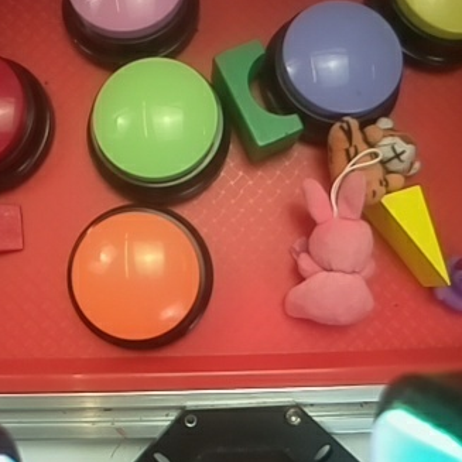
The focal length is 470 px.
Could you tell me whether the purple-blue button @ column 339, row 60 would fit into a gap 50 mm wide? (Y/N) N
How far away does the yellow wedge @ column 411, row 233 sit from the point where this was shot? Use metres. roughly 0.263 m
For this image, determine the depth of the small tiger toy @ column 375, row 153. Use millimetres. roughly 263 mm
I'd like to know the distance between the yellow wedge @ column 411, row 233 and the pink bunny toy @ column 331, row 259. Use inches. roughly 2.0 in
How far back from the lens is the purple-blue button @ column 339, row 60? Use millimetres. roughly 261 mm
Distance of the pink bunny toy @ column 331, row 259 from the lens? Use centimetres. roughly 25.9 cm
